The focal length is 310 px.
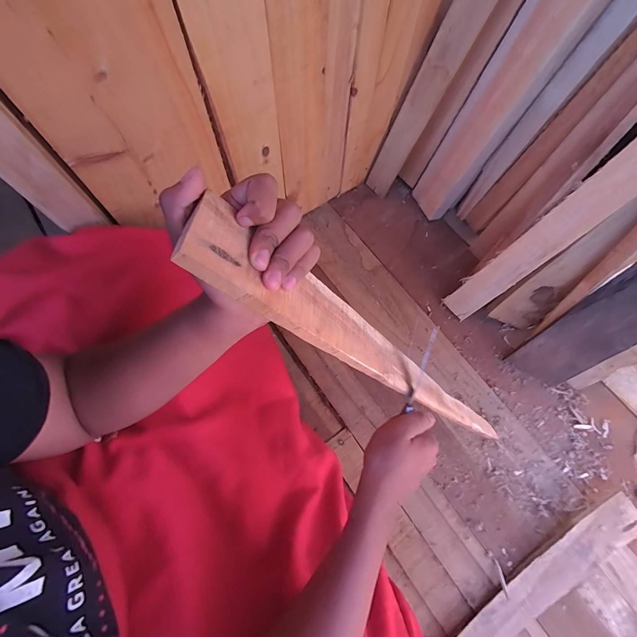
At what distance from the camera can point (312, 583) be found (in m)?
0.325

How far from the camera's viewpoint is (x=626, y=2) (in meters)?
0.431

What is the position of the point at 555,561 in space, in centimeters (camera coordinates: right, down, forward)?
(36.8, 37.7, 48.6)

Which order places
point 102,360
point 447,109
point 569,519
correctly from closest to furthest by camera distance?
point 102,360
point 569,519
point 447,109

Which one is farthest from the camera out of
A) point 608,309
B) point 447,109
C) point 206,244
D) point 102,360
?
point 447,109

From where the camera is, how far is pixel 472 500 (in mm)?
530

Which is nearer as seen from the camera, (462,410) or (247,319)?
(247,319)

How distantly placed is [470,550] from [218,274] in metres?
0.590

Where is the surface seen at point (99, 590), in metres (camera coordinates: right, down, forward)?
(-0.179, 0.222, 0.257)

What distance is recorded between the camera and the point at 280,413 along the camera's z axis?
48.8cm

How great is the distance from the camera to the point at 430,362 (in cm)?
62.0

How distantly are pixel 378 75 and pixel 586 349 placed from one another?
57.8 cm

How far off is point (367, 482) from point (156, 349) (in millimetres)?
255

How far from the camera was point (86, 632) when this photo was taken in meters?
0.237

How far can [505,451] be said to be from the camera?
568 mm

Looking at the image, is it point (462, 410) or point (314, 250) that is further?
point (462, 410)

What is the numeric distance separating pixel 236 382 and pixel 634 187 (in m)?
0.592

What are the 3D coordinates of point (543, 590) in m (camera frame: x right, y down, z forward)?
(0.341, 0.412, 0.475)

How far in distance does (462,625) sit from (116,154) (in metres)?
0.802

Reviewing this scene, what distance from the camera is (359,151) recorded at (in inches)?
26.28

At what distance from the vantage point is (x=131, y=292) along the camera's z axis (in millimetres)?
402

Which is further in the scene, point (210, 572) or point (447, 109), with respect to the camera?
point (447, 109)

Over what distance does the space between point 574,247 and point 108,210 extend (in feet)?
2.293
